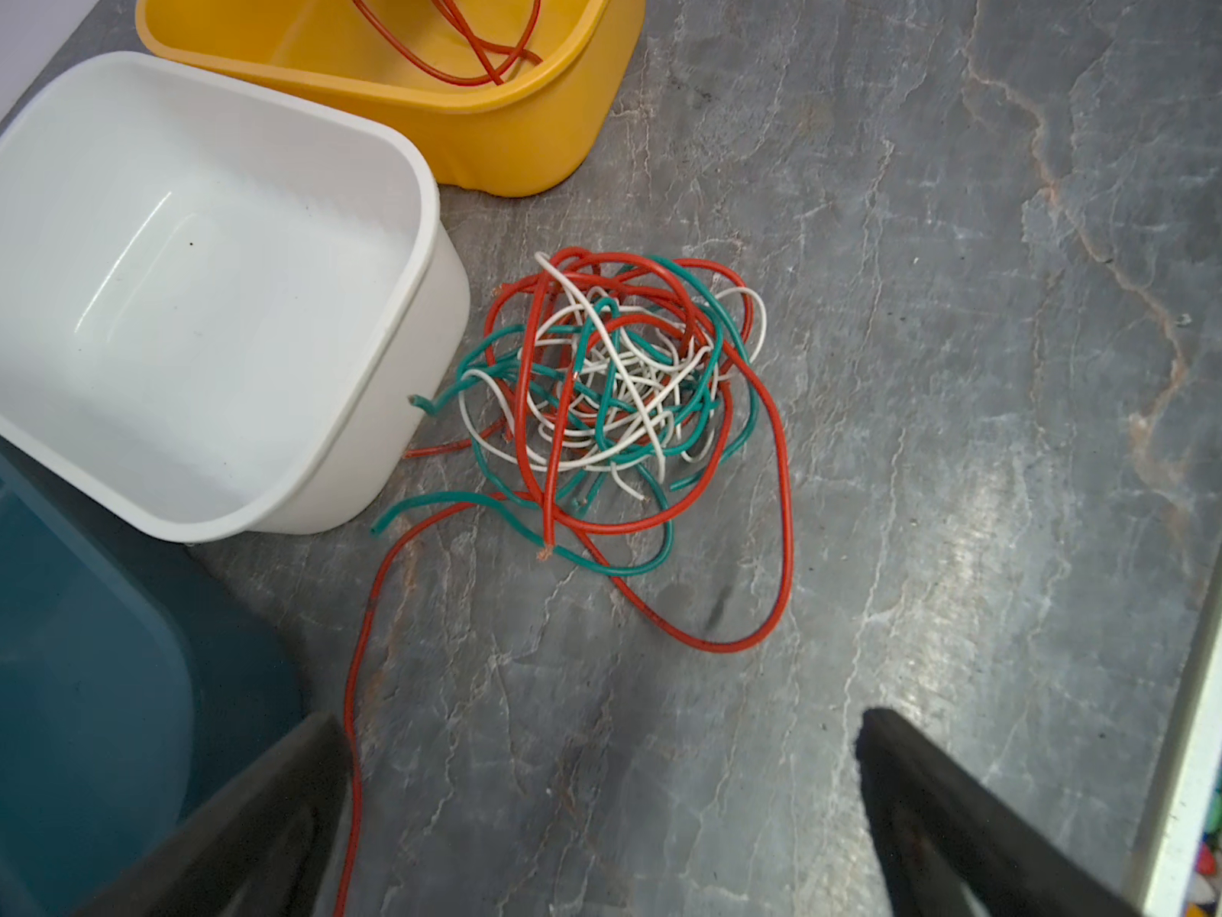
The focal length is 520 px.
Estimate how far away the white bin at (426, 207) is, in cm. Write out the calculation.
Physical span ≈ 16.3 cm
Opposite edges: (71, 484), (328, 107)
Span in the image = √((328 - 71)² + (484 - 107)²) = 456 px
Distance = focal length · physical span / span in the image = 520 · 16.3 / 456 = 18.6 cm
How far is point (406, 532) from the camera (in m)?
0.227
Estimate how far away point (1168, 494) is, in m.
0.180
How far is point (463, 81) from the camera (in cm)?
28.3
